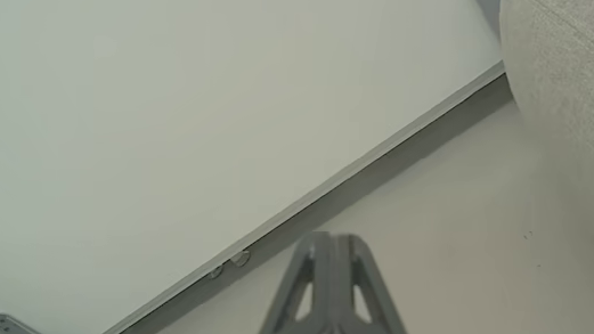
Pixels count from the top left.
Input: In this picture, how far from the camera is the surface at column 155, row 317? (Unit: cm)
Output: 111.4 centimeters
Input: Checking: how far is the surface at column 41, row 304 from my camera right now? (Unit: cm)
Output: 98.7 centimeters
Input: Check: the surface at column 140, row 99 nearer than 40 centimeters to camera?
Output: no
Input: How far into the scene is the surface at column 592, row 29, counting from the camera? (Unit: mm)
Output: 327 millimeters
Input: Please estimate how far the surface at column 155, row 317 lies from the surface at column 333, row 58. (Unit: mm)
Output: 648 millimeters
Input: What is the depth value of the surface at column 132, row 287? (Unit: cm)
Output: 98.2 centimeters
